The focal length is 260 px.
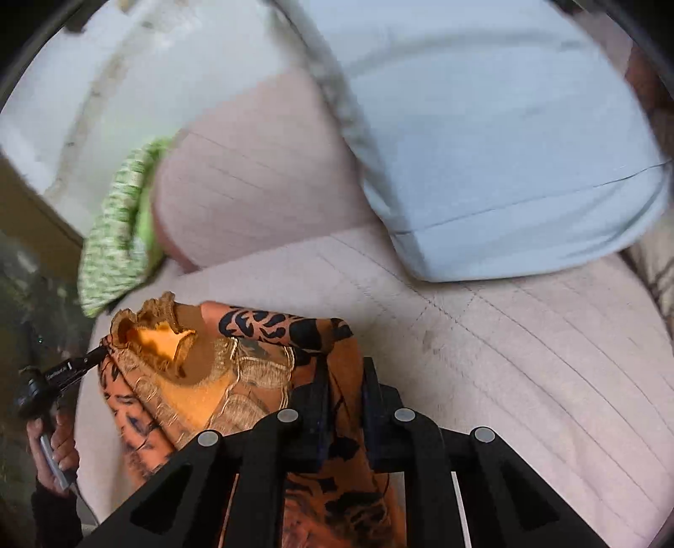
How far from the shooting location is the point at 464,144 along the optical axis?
13.7 cm

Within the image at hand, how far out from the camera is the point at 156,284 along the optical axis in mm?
491

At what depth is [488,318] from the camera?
207 millimetres

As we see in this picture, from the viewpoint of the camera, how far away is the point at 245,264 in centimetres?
40.6

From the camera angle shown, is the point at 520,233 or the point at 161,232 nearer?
the point at 520,233

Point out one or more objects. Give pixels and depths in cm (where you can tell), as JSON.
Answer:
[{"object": "light blue pillow", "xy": [505, 147], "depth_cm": 13.0}, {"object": "quilted seat", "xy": [526, 358], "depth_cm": 17.5}, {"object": "garment", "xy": [202, 392]}]

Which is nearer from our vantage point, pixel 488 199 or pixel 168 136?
pixel 488 199

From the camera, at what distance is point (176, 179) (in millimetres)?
354

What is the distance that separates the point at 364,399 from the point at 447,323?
0.534ft

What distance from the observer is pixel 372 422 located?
75 mm

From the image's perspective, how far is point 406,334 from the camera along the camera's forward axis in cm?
23.5

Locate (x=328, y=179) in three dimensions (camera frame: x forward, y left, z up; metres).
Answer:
(0.292, 0.013, 0.141)

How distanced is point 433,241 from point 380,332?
11.2 cm

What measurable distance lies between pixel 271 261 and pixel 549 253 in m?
0.348

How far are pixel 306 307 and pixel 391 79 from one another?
0.250 m

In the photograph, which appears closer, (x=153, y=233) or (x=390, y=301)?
(x=390, y=301)

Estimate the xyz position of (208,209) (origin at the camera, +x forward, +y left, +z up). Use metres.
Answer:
(0.360, 0.207, 0.138)

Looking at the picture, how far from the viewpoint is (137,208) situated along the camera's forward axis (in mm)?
456
